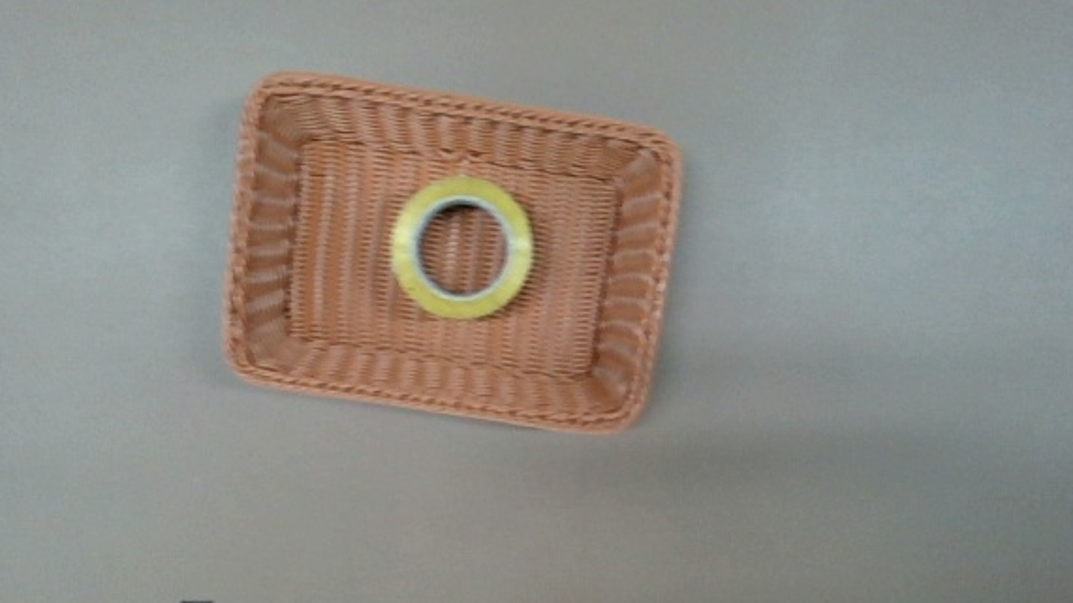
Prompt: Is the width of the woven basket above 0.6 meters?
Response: No

